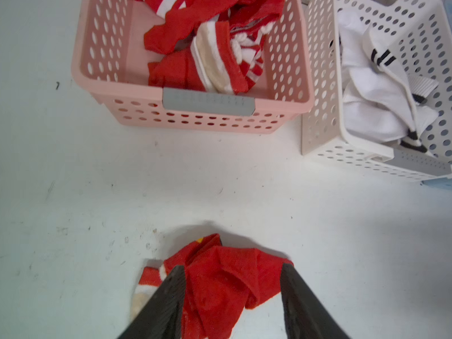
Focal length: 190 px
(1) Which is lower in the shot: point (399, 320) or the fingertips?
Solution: point (399, 320)
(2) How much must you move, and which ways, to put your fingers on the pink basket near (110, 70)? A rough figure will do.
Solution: left 128 millimeters; up 82 millimeters; forward 156 millimeters
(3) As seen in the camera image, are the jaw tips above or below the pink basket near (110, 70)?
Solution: below
